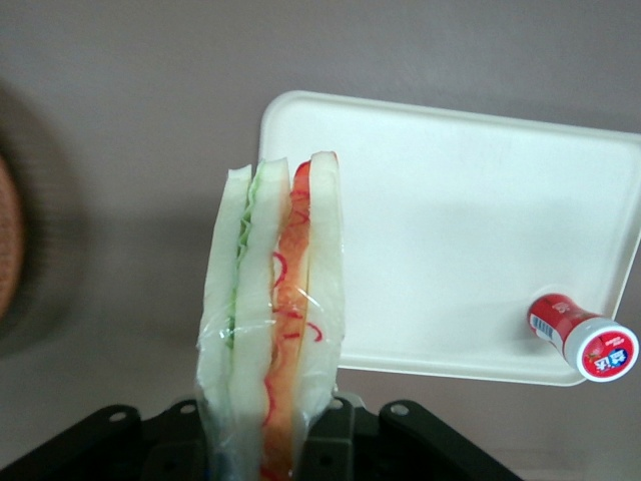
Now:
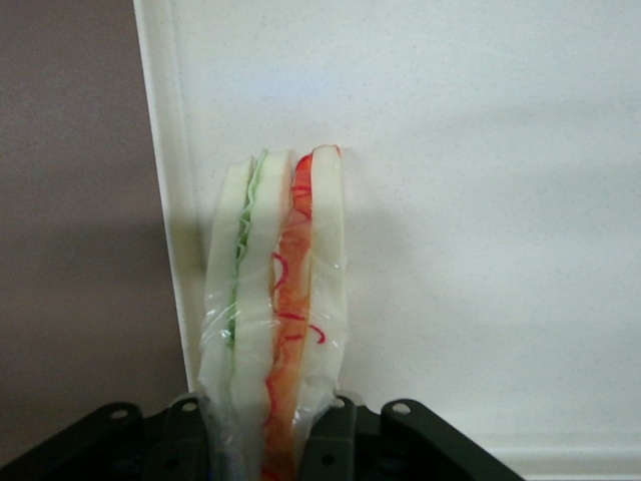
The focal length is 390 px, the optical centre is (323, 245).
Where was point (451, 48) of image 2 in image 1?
[395, 176]
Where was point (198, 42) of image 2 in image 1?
[286, 154]
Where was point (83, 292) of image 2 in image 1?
[203, 258]
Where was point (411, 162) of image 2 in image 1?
[371, 221]
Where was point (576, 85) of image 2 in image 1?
[445, 200]
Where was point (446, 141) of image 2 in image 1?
[388, 215]
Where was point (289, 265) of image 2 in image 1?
moved
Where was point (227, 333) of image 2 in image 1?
moved
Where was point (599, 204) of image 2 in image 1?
[450, 252]
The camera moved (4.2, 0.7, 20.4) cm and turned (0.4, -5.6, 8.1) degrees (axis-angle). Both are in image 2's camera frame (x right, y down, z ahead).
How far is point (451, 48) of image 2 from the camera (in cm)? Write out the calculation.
In image 1: (395, 176)
Lens distortion: small
With the camera's turn undone = (395, 176) rotated by (-0.4, 5.6, -8.1) degrees = (424, 165)
Shift in y = 165 - 48 = 117 px
Pixels from centre = 165 - 245 = -80 px
Depth = (focal length × move down - pixels from centre × move ahead) / shift = (390 × 0.7 - (-80) × 20.4) / 117 = (273 - (-1632)) / 117 = 1905 / 117 = 16.3 cm
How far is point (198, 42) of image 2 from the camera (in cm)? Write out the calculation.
In image 1: (286, 154)
Lens distortion: small
With the camera's turn undone = (286, 154) rotated by (-0.4, 5.6, -8.1) degrees = (312, 161)
Shift in y = 161 - 42 = 119 px
Pixels from centre = 161 - 245 = -84 px
Depth = (focal length × move down - pixels from centre × move ahead) / shift = (390 × 0.7 - (-84) × 20.4) / 119 = (273 - (-1713.6)) / 119 = 1986.6 / 119 = 16.7 cm
